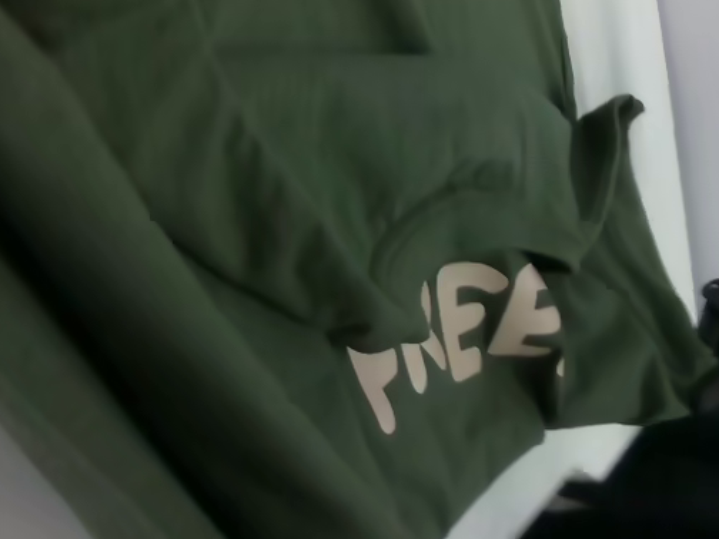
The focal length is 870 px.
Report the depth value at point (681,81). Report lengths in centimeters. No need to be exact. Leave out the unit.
85
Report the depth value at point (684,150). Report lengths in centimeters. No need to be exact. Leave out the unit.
85
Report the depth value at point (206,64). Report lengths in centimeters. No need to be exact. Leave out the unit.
25
